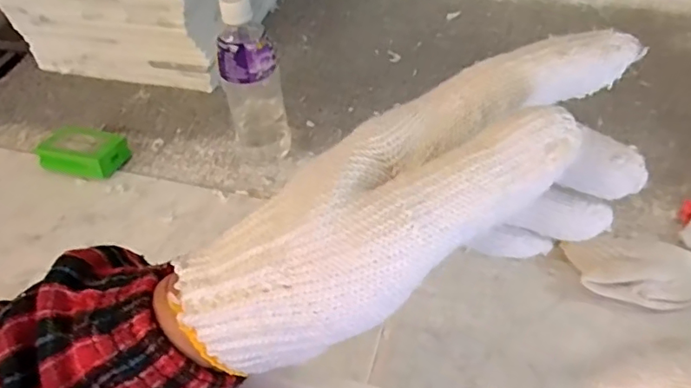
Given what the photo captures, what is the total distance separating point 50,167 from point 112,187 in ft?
0.322

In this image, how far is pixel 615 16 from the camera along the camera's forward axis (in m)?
0.846

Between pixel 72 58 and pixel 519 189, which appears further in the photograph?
pixel 72 58

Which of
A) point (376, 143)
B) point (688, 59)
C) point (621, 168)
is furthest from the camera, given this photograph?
point (688, 59)

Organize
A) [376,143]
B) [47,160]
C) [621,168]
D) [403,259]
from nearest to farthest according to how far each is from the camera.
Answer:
[403,259]
[376,143]
[621,168]
[47,160]

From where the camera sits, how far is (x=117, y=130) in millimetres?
746

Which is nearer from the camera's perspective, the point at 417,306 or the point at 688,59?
the point at 417,306

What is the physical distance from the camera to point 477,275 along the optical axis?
0.554m

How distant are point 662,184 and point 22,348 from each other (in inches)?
25.50

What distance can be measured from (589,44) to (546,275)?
0.402m

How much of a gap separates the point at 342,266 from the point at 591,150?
4.13 inches

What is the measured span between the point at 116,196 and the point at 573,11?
715mm

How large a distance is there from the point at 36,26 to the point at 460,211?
81.5 cm

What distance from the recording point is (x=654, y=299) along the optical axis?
51.0cm

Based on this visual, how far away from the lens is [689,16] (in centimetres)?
83.3

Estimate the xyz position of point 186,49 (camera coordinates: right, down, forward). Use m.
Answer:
(-0.217, -0.195, 0.749)

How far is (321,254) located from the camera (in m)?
0.159

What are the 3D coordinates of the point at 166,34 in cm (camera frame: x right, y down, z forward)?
(-24.1, -21.4, 74.0)

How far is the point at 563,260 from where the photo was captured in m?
0.560

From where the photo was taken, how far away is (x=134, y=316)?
18.1cm

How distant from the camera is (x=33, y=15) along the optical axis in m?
0.762

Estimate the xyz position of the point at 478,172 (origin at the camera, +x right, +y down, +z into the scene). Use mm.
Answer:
(38, -6, 160)

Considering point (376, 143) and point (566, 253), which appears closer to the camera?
point (376, 143)
